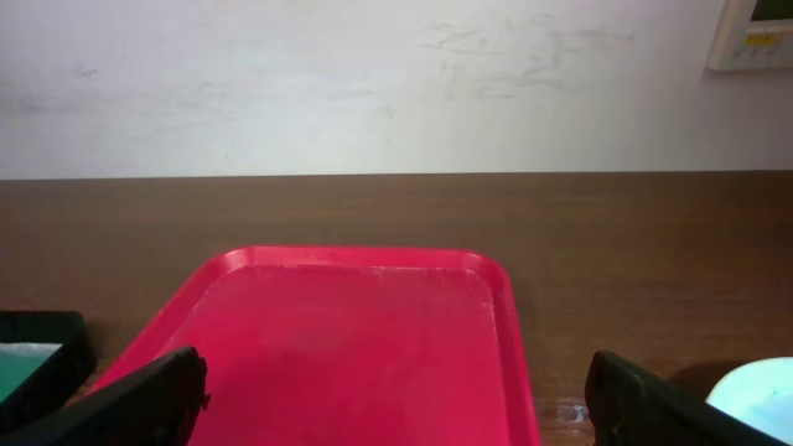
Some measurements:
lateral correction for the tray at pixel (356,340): Left
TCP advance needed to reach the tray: 186 millimetres
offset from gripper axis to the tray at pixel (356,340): Left 31 millimetres / down 153 millimetres
